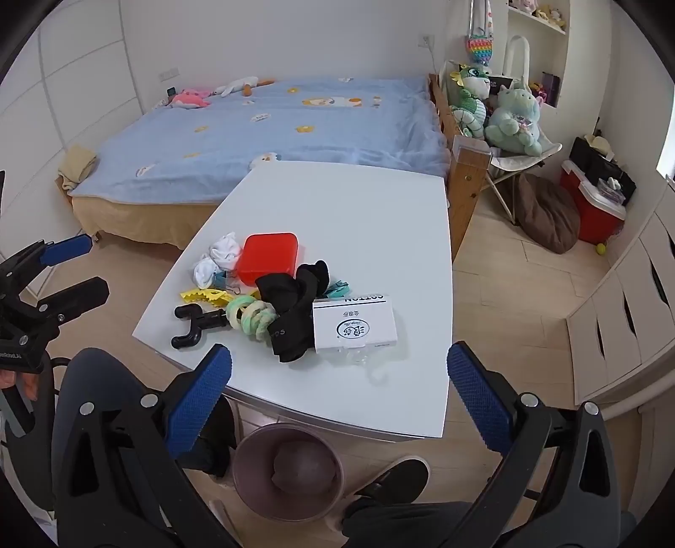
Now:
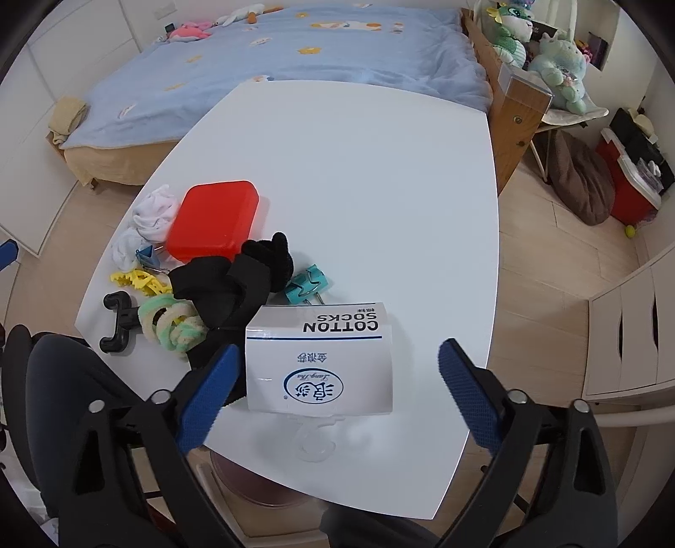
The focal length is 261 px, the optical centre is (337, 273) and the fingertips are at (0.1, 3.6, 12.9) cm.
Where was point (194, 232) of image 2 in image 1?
[258, 262]
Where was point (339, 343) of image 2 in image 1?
[364, 305]
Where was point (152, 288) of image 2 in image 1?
[225, 299]
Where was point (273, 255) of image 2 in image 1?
[319, 272]
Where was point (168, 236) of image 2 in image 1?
[236, 265]
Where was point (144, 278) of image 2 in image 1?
[216, 294]
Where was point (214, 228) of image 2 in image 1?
[274, 260]
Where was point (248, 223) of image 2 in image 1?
[294, 259]
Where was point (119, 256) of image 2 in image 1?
[199, 276]
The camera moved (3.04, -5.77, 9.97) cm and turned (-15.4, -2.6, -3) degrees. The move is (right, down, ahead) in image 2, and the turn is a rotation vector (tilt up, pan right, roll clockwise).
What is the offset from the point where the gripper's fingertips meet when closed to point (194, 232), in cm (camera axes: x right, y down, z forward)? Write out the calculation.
Match in image 1: (258, 262)
Lens distortion: too large to triangulate
Depth ≈ 15.8 cm
Right of the camera ≈ -9.8 cm
Down from the camera ≈ -2.8 cm
Offset = (right, down, depth) - fingertips = (-9.8, -2.8, 15.8) - (0.1, 3.6, 12.9) = (-9.9, -6.4, 2.9) cm
Between the fingers? no
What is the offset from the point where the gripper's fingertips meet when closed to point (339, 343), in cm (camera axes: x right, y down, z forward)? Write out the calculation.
Match in image 1: (364, 305)
Lens distortion: small
Without the rotation = (364, 305) rotated by (15.4, 2.6, 3) degrees = (376, 236)
Disparity in y = 236 - 343 = -107 px
Pixels from centre = 236 - 273 = -37 px
Depth = (focal length · move down - pixels from centre · move ahead) / disparity = (261 · (-5.77) - (-37) · 9.97) / (-107) = (-1505.97 - (-368.89)) / (-107) = -1137.08 / (-107) = 10.6 cm
Right of the camera = (x - centre x) · depth / focal length = (339 - 337) · 10.6 / 261 = 0.1 cm
Down from the camera = (y - centre y) · depth / focal length = (343 - 273) · 10.6 / 261 = 2.8 cm
Offset = (right, down, depth) - fingertips = (0.1, 2.8, 10.6) - (0.1, 3.6, 12.9) = (0.0, -0.8, -2.3) cm
Between the fingers? maybe
